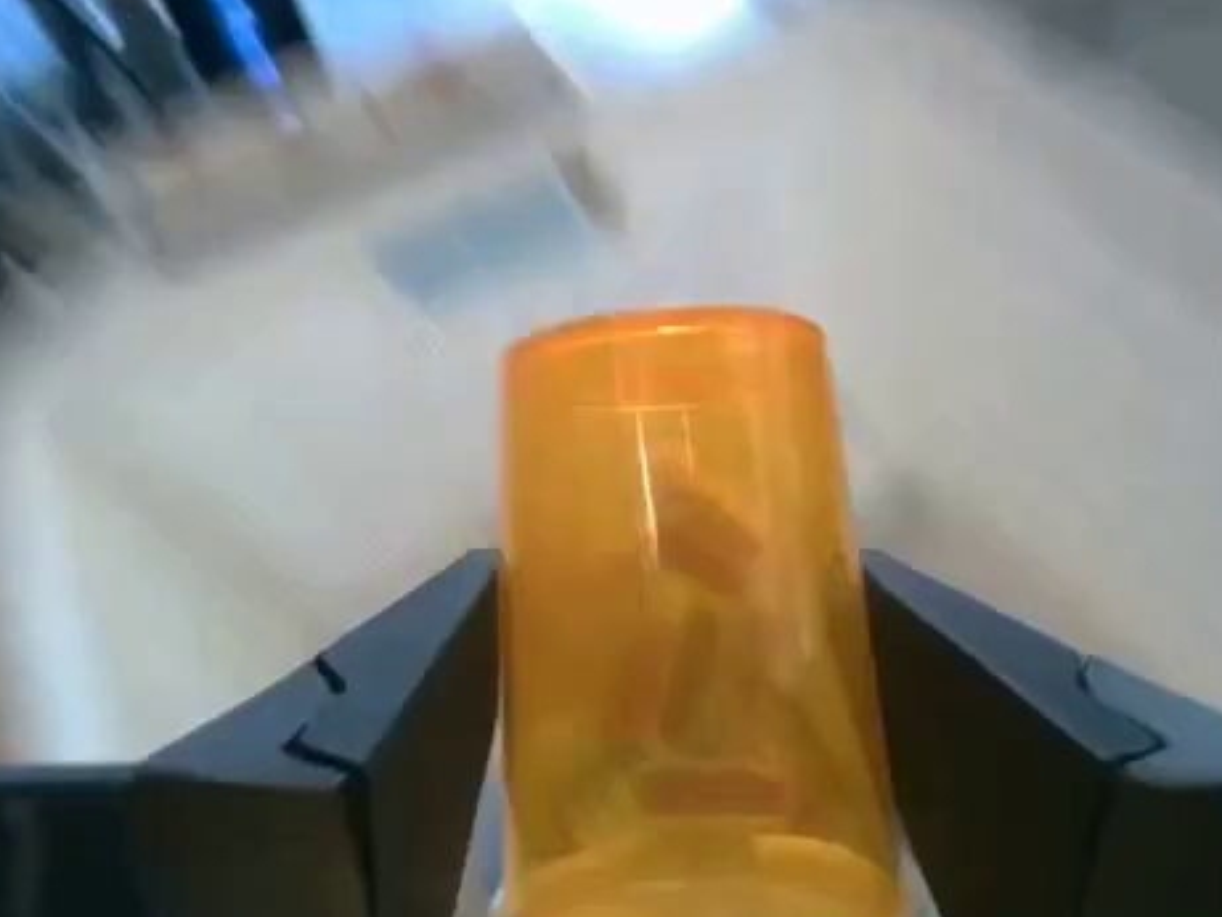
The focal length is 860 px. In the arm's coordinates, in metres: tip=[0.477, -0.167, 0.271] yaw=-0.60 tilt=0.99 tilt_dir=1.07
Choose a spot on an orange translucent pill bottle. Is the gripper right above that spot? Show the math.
Orange translucent pill bottle: pixel (677, 507)
Going straight down, the gripper lands at: (697, 602)
Error right in the picture: about 0.000 m
Error up in the picture: about 0.000 m
Picture right, in the arm's axes = (cos(yaw), sin(yaw)) = (cos(-0.60), sin(-0.60)) = (0.825, -0.565)
Picture up, in the arm's axes = (-sin(yaw), cos(yaw)) = (0.565, 0.825)
Move = error right * picture right + error up * picture up = 0.000 * (0.825, -0.565) + 0.000 * (0.565, 0.825) = (0.000, 0.000) m
Target = tip + move = (0.477, -0.167) + (0.000, 0.000) = (0.477, -0.167) m
Distance to move = sqrt(0.000^2 + 0.000^2) = 0.000 m
Lined up (within 0.02 m)? 0.000 < 0.02, so yes
